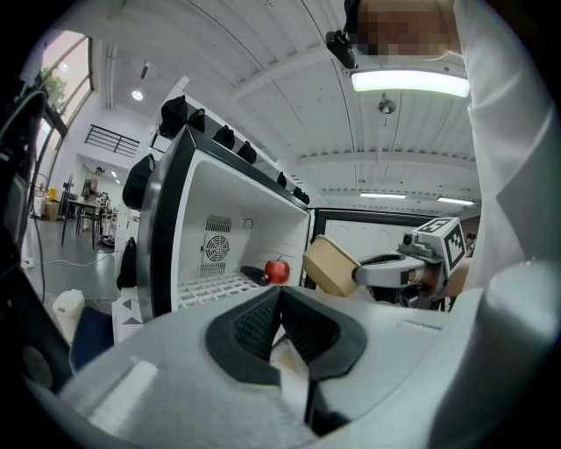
the point at (357,167) to the point at (367,150) dist (m)	0.65
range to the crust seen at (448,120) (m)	not found
container pixel	(331,266)
